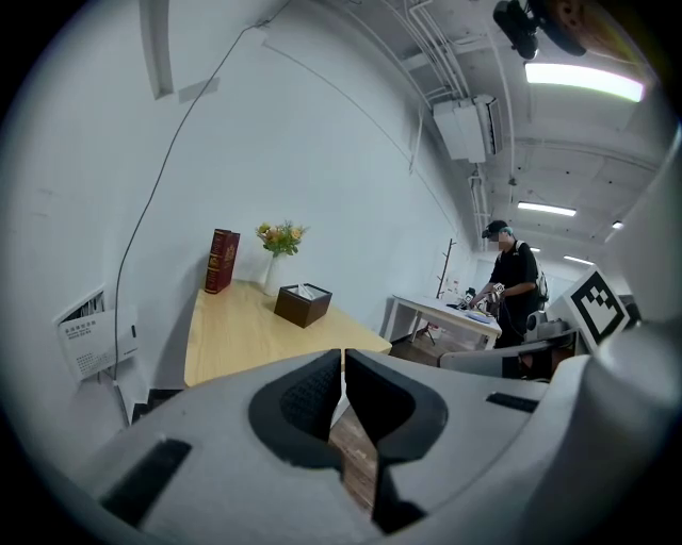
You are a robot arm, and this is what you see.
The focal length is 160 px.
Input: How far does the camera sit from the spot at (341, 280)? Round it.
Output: ~115 centimetres
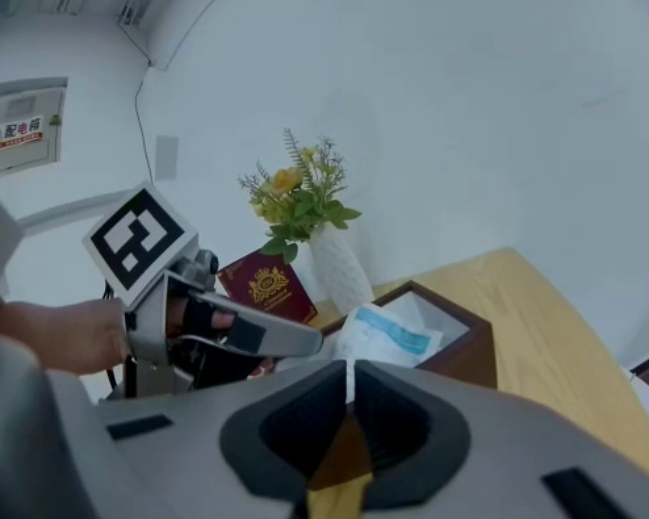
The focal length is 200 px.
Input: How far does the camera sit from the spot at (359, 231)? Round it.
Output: ~48 centimetres
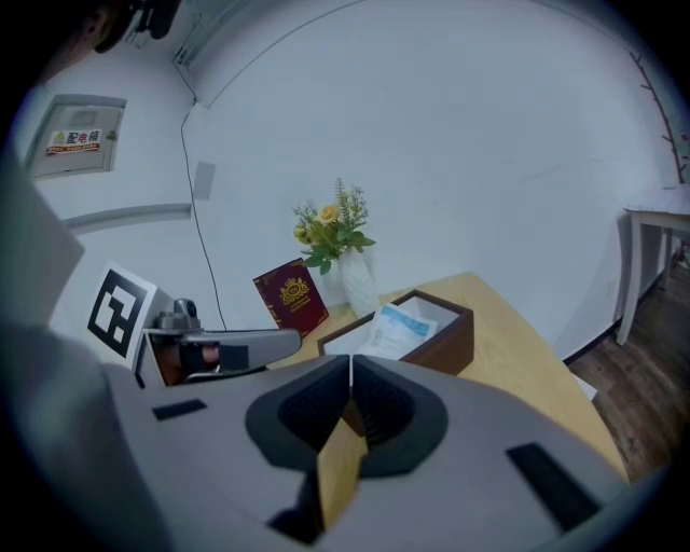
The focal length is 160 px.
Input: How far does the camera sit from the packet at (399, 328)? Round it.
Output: ~24 centimetres
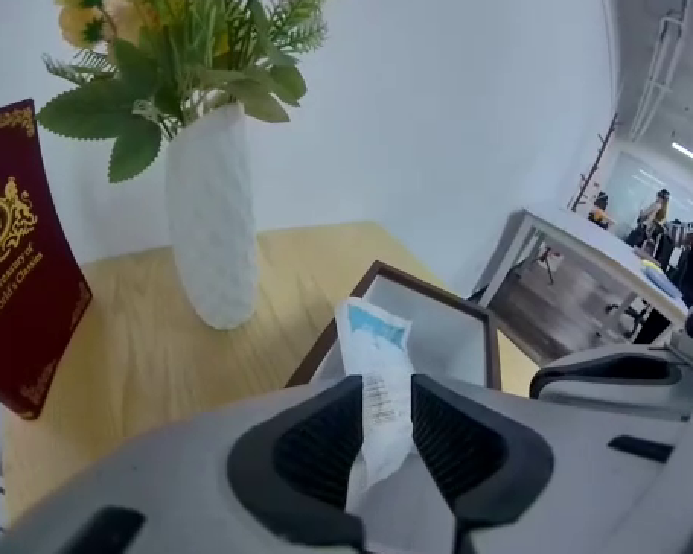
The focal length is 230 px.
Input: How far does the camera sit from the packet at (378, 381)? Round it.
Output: ~13 centimetres
